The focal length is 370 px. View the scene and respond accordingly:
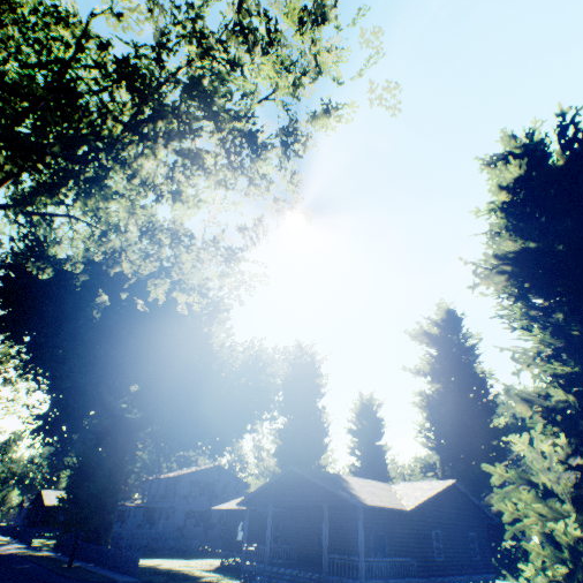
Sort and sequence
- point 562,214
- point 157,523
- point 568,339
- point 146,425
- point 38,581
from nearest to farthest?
1. point 568,339
2. point 562,214
3. point 38,581
4. point 146,425
5. point 157,523

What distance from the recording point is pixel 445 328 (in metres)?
38.8

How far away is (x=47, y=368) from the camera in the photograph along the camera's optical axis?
1216 inches

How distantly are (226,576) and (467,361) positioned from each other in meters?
29.3

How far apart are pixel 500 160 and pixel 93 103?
13561 mm

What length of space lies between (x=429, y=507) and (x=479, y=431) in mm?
11912

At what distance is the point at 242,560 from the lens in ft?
76.3

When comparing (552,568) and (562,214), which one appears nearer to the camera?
(552,568)

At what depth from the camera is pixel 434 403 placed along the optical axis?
3298 centimetres

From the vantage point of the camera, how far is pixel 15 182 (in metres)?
5.35

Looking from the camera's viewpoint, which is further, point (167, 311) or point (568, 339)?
point (167, 311)

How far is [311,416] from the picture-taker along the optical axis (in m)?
34.7

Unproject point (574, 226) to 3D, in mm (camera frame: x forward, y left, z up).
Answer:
(9924, -7548, 1681)

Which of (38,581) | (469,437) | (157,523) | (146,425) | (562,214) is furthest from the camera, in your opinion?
(157,523)

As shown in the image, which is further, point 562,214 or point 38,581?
point 38,581

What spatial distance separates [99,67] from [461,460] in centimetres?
3663

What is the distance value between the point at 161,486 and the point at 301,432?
25.8 meters

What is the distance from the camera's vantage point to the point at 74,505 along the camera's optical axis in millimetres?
24238

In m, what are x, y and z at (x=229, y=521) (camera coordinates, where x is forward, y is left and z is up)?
(33.14, 5.80, -21.73)

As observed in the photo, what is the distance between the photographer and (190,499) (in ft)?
147

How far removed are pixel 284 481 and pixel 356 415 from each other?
2034 centimetres

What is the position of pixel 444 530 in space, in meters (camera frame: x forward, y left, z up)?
(22.92, -10.00, -15.75)

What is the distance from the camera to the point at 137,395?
41.1m
